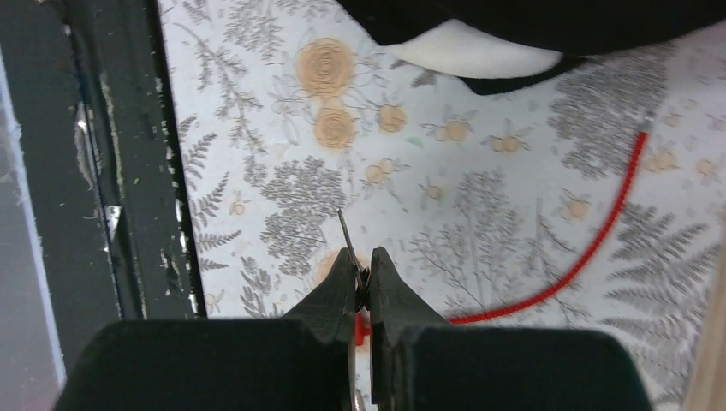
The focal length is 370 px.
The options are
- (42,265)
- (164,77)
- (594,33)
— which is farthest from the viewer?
(42,265)

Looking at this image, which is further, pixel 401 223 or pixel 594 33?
pixel 401 223

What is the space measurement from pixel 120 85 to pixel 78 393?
12.00 inches

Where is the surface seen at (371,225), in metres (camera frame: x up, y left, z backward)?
(-0.011, -0.004, -0.258)

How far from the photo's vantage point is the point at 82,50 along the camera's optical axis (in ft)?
0.88

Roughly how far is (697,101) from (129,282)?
409 mm

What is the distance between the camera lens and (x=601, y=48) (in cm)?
17.4

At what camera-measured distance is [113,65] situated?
0.27 metres

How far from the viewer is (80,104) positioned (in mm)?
271

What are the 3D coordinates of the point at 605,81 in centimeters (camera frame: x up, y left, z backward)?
(8.1, -15.1, -23.2)

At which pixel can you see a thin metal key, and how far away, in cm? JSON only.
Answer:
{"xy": [346, 234], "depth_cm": 25.8}

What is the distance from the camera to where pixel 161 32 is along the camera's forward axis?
0.26m

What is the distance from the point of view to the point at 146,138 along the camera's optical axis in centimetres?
27.0

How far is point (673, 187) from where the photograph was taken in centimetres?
23.3

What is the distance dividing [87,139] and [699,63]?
0.42 m

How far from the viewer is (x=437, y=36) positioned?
0.667ft

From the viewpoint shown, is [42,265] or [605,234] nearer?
[605,234]

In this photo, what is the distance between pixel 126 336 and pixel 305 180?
0.755ft
